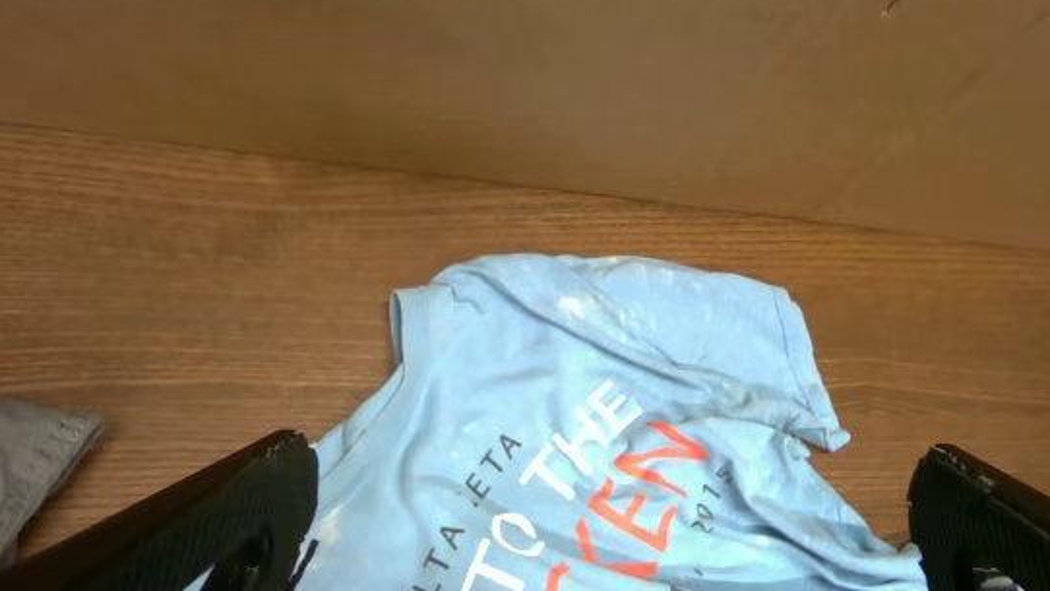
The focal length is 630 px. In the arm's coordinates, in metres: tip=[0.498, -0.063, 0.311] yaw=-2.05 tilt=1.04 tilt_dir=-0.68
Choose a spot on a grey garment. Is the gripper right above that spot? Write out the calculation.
Grey garment: at (45, 436)
Going straight down, the gripper lands at: (431, 583)
Offset right in the picture ≈ -0.182 m
Offset up in the picture ≈ 0.051 m
Picture right, in the arm's axes = (cos(yaw), sin(yaw)) = (cos(-2.05), sin(-2.05)) = (-0.461, -0.887)
Picture up, in the arm's axes = (-sin(yaw), cos(yaw)) = (0.887, -0.461)
Move = offset right * picture right + offset up * picture up = -0.182 * (-0.461, -0.887) + 0.051 * (0.887, -0.461) = (0.129, 0.138) m
Target = tip + move = (0.498, -0.063) + (0.129, 0.138) = (0.627, 0.075) m
Length of the move = sqrt(0.129^2 + 0.138^2) = 0.189 m
Lined up (within 0.02 m)? 0.189 >= 0.02, so no
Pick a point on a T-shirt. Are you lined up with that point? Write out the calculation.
T-shirt: at (570, 454)
Going straight down, the gripper lands at: (431, 583)
Offset right in the picture ≈ 0.075 m
Offset up in the picture ≈ 0.076 m
Picture right, in the arm's axes = (cos(yaw), sin(yaw)) = (cos(-2.05), sin(-2.05)) = (-0.461, -0.887)
Picture up, in the arm's axes = (-sin(yaw), cos(yaw)) = (0.887, -0.461)
Move = offset right * picture right + offset up * picture up = 0.075 * (-0.461, -0.887) + 0.076 * (0.887, -0.461) = (0.033, -0.102) m
Target = tip + move = (0.498, -0.063) + (0.033, -0.102) = (0.531, -0.165) m
Length of the move = sqrt(0.033^2 + (-0.102)^2) = 0.107 m
Lined up (within 0.02 m)? 0.107 >= 0.02, so no
